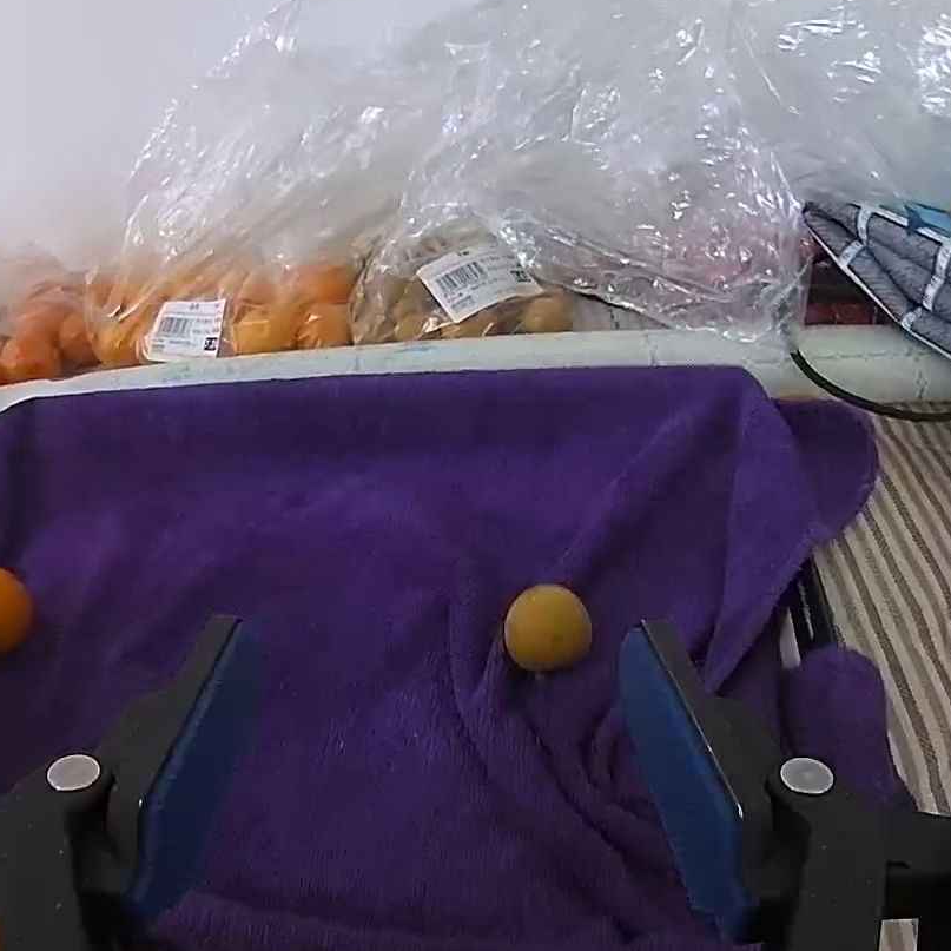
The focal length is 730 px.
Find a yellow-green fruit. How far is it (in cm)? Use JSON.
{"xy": [549, 629], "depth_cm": 18.9}
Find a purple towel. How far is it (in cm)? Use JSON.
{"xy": [437, 831], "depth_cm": 16.4}
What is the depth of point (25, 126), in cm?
40.0
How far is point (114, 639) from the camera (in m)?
0.230
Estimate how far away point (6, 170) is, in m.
0.417
